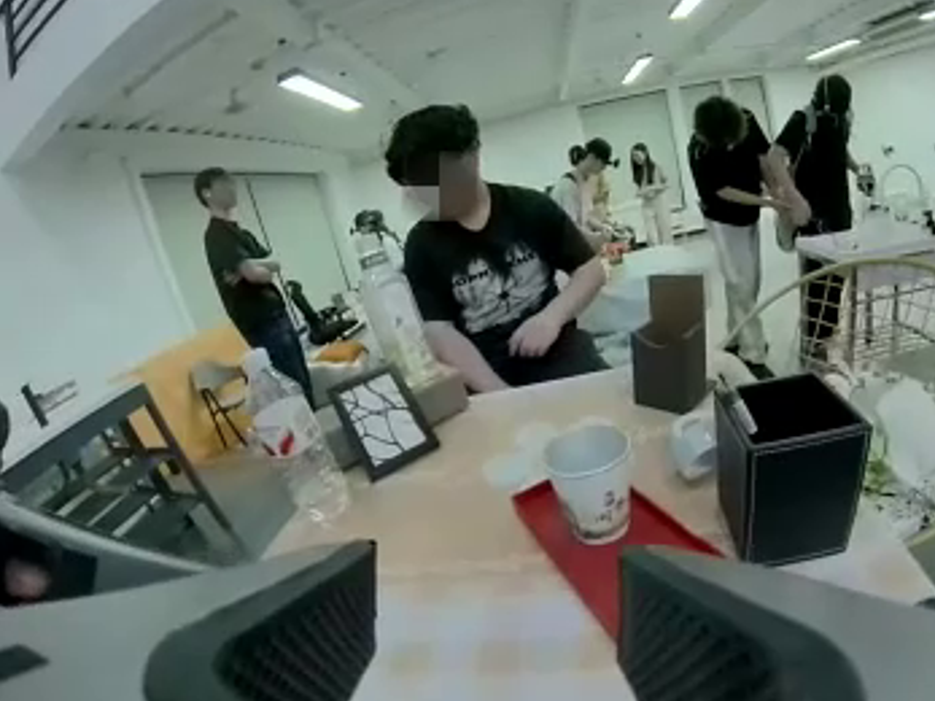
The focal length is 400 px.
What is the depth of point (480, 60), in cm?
371.2
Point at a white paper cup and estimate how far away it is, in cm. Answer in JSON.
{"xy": [586, 459], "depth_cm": 35.0}
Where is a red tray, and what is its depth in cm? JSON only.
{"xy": [586, 567], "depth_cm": 30.6}
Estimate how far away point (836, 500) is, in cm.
21.7
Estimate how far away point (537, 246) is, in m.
1.04
